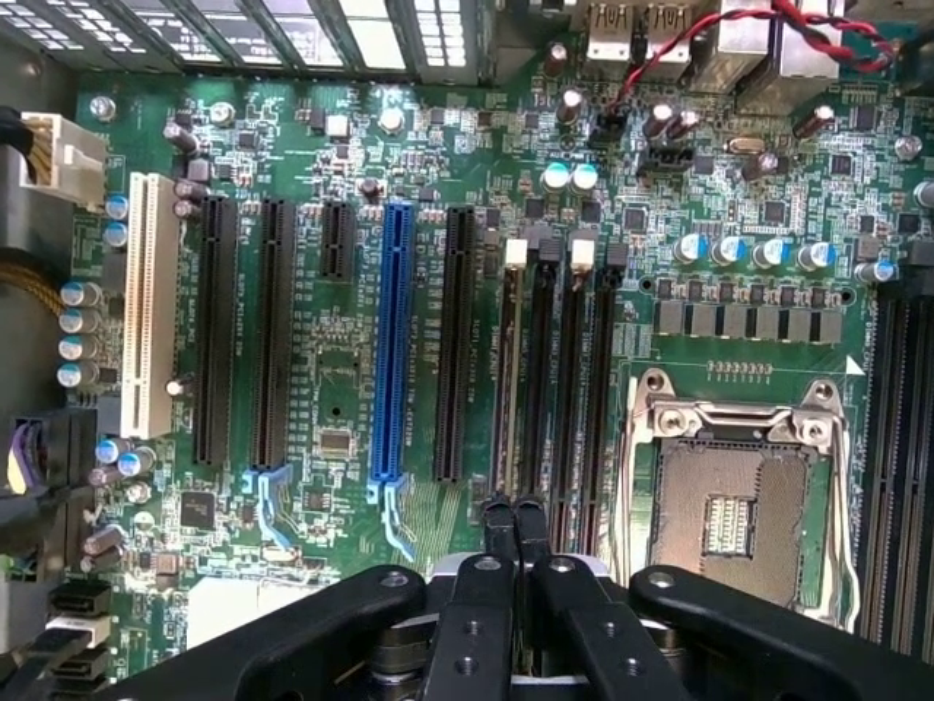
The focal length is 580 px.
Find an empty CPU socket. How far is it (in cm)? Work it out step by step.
Pixel: (730, 511)
Edges: (658, 514), (801, 527)
Size in the image = √((801 - 658)² + (527 - 514)²) = 144 px
Physical size ≈ 4.7 cm
Depth = focal length · physical size / size in the image = 580 · 4.7 / 144 = 18.9 cm
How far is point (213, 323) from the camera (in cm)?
18.9
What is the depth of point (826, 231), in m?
0.19
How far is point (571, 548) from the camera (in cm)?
19.1
